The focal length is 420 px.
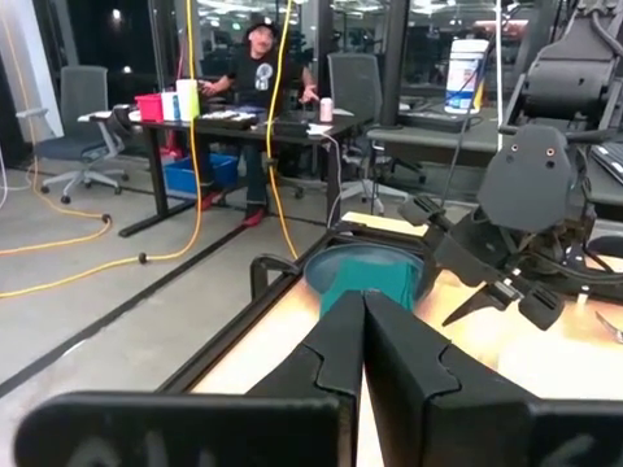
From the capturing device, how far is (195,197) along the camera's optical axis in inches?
129.31

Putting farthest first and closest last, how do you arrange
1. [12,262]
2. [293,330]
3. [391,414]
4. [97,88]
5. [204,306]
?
[97,88]
[12,262]
[204,306]
[293,330]
[391,414]

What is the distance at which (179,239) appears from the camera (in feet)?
8.880

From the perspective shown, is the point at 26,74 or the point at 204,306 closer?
the point at 204,306

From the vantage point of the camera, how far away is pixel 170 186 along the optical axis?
134.63 inches

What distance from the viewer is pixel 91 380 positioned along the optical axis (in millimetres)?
1598

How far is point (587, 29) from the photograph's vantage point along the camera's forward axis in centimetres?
36.9

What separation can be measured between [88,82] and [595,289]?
359.5 cm

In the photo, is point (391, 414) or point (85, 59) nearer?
point (391, 414)

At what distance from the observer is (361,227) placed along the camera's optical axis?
0.819 m

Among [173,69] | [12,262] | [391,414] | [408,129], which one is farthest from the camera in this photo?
[173,69]

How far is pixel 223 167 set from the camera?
3.310 metres

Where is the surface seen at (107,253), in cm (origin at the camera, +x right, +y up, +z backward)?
(-124.0, -12.2, -253.6)

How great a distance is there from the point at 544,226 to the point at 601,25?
0.704 feet

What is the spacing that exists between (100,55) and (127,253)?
7.699ft

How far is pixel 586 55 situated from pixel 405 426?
398 mm

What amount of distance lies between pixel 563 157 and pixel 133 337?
1882 mm

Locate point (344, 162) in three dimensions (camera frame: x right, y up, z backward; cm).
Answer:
(16.8, 36.3, -216.2)

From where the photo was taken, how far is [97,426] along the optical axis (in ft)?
0.118

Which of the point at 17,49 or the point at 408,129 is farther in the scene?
the point at 17,49

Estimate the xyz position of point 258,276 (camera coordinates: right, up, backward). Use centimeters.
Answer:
(-8.5, -7.0, -68.0)

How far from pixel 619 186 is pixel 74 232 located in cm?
295.1

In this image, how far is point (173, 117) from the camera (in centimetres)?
231.7
